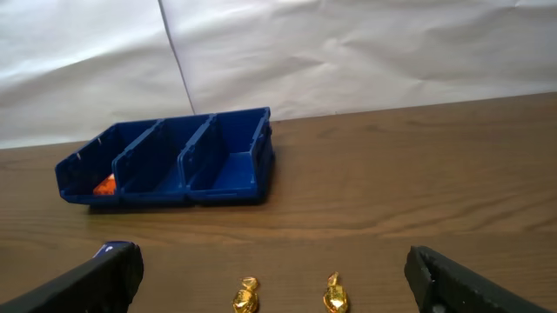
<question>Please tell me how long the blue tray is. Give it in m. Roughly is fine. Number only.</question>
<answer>0.32</answer>
